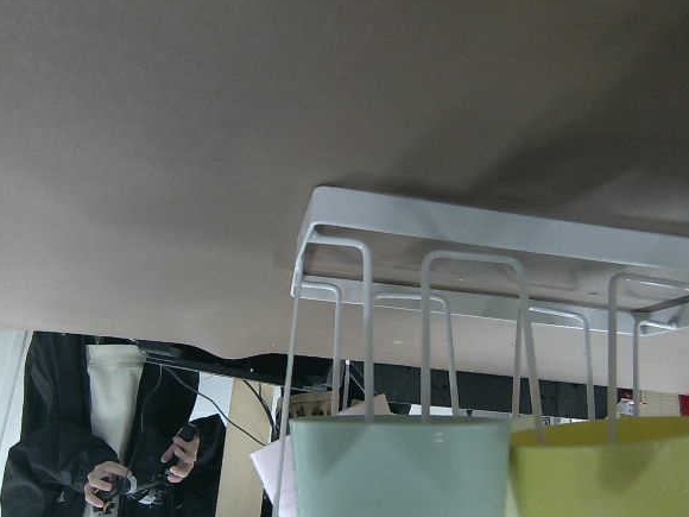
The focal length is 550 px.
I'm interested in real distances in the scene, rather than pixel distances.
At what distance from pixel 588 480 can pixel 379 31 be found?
5.62 inches

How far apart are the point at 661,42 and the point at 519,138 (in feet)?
0.153

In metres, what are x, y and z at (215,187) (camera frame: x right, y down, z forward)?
(-0.049, -0.027, 0.211)

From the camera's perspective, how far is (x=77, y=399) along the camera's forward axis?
141.1 centimetres

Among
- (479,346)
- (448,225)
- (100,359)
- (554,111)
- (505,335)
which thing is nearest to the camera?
(554,111)

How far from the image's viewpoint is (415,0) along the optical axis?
11.2cm

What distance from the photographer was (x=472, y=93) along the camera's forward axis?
14.0 centimetres

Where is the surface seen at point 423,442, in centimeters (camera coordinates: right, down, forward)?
(2.3, 5.3, 15.9)

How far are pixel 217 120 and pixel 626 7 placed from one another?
10.9cm

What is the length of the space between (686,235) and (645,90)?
0.356ft

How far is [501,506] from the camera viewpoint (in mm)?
172

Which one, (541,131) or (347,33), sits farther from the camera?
(541,131)

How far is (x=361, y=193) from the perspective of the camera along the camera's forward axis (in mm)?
200

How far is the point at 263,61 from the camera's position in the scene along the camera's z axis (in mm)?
135

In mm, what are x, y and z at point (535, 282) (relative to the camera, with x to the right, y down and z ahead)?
(103, 13, 297)

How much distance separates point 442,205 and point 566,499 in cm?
10.6

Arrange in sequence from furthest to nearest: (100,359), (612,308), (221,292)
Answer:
1. (100,359)
2. (221,292)
3. (612,308)

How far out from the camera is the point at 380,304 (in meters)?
0.322

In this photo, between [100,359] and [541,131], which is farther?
[100,359]

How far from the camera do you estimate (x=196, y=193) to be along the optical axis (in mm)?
218

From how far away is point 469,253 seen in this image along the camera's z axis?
0.229 metres

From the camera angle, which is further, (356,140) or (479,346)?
(479,346)

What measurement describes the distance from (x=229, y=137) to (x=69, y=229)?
5.74 inches
